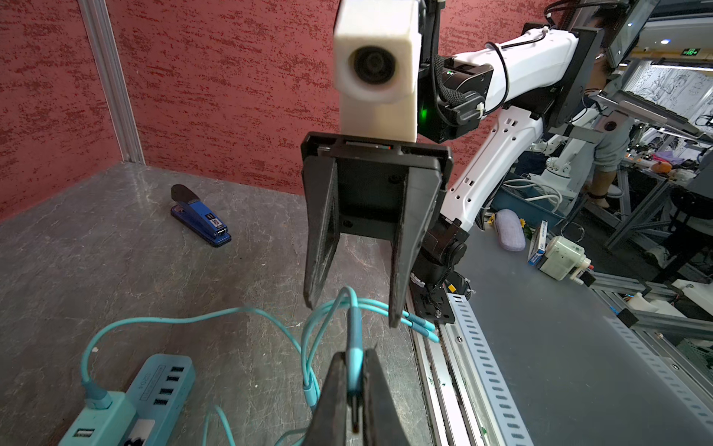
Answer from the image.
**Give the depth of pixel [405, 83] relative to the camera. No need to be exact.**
about 0.11 m

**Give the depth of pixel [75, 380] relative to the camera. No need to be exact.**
about 0.28 m

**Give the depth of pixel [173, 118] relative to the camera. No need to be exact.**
about 0.66 m

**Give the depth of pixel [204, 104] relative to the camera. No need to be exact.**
about 0.65 m

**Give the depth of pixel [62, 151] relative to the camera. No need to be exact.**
about 0.52 m

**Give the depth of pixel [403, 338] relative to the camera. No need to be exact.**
about 0.42 m

